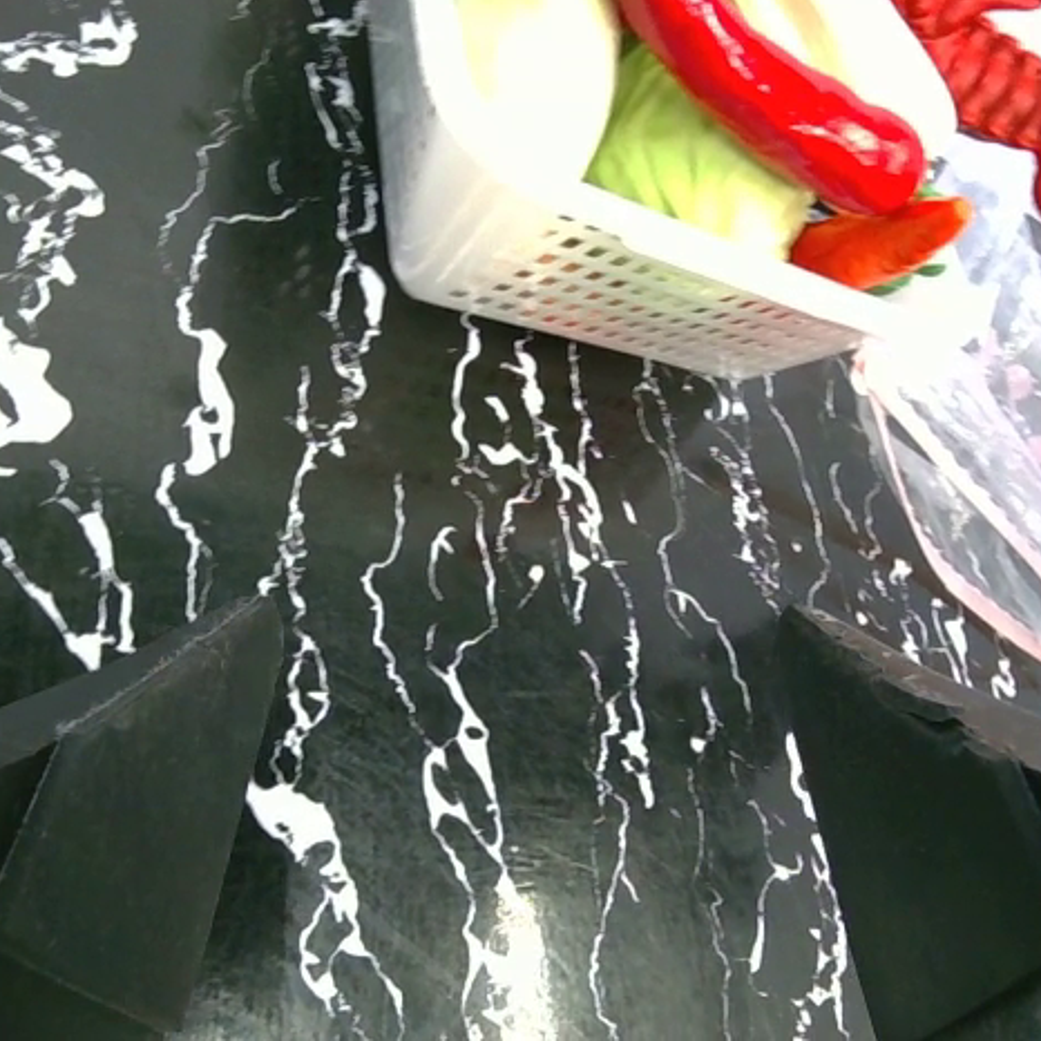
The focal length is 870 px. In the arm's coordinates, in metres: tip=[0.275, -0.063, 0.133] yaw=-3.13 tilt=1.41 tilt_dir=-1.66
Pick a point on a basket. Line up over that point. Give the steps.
Basket: pixel (521, 249)
Spot straight below the gripper: (282, 768)
Offset right in the picture ~ 0.034 m
Offset up in the picture ~ 0.160 m
Picture right, in the arm's axes = (cos(yaw), sin(yaw)) = (cos(-3.13), sin(-3.13)) = (-1.000, -0.012)
Picture up, in the arm's axes = (-sin(yaw), cos(yaw)) = (0.012, -1.000)
Move = offset right * picture right + offset up * picture up = 0.034 * (-1.000, -0.012) + 0.160 * (0.012, -1.000) = (-0.032, -0.160) m
Goal = tip + move = (0.275, -0.063) + (-0.032, -0.160) = (0.243, -0.223) m
Distance to move = sqrt((-0.032)**2 + (-0.160)**2) = 0.163 m
Lined up already (within 0.02 m)? 0.163 >= 0.02, so no
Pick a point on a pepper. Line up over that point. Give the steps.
Pepper: pixel (798, 119)
Spot straight below the gripper: (282, 768)
Offset right in the picture ~ 0.080 m
Offset up in the picture ~ 0.170 m
Picture right, in the arm's axes = (cos(yaw), sin(yaw)) = (cos(-3.13), sin(-3.13)) = (-1.000, -0.012)
Picture up, in the arm's axes = (-sin(yaw), cos(yaw)) = (0.012, -1.000)
Move = offset right * picture right + offset up * picture up = 0.080 * (-1.000, -0.012) + 0.170 * (0.012, -1.000) = (-0.078, -0.171) m
Goal = tip + move = (0.275, -0.063) + (-0.078, -0.171) = (0.197, -0.234) m
Distance to move = sqrt((-0.078)**2 + (-0.171)**2) = 0.188 m
Lined up already (within 0.02 m)? 0.188 >= 0.02, so no
